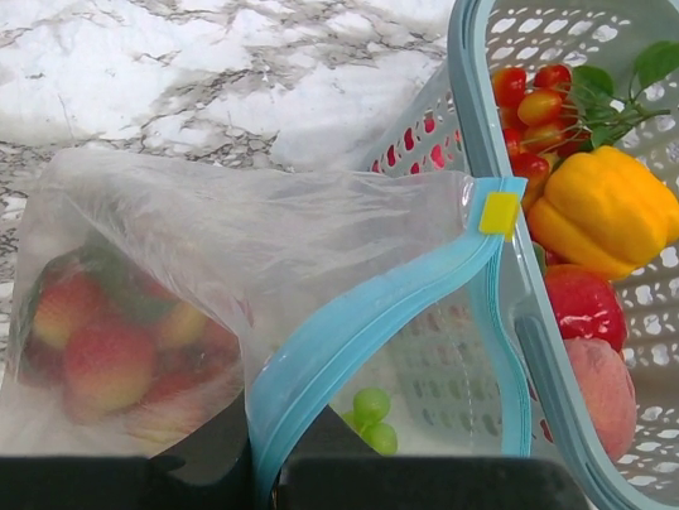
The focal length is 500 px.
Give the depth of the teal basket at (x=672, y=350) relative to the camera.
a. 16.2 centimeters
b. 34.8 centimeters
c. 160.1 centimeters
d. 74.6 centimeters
b. 34.8 centimeters
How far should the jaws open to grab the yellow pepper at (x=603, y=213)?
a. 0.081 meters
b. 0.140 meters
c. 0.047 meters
a. 0.081 meters
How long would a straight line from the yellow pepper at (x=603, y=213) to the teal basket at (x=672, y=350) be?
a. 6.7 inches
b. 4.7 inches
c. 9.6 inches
b. 4.7 inches
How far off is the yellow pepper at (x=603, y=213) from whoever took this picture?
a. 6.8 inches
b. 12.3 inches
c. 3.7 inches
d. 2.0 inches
b. 12.3 inches
